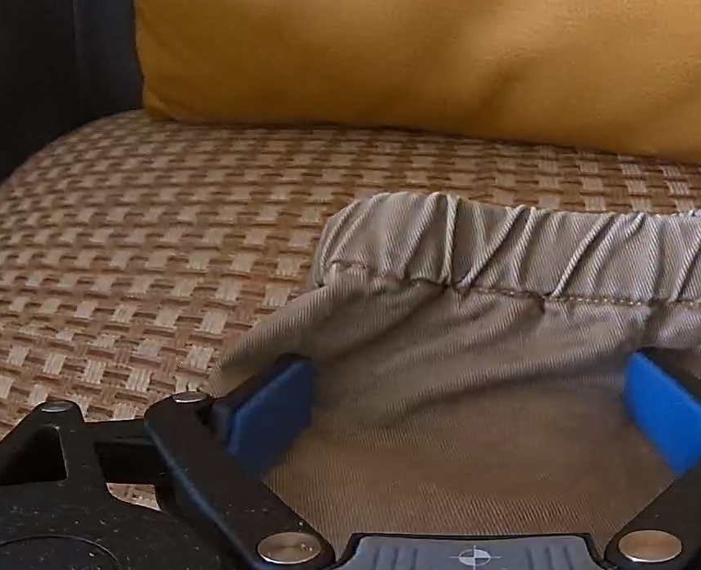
<question>what is distance of the spot at pixel x=73, y=305 to the camera
Use a full sentence.</question>
<answer>The distance between the lens and the spot at pixel x=73, y=305 is 25.0cm.</answer>
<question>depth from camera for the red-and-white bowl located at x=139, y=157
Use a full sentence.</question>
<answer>I can't spot any red-and-white bowl.</answer>
<question>What depth does the camera see the spot at pixel x=382, y=53 at? Use a full sentence.</question>
<answer>The estimated depth of the spot at pixel x=382, y=53 from the camera is 27.2cm.</answer>
<question>Locate the woven sofa seat and estimate the distance from the camera (cm).</question>
<answer>x=117, y=257, 26.7cm</answer>
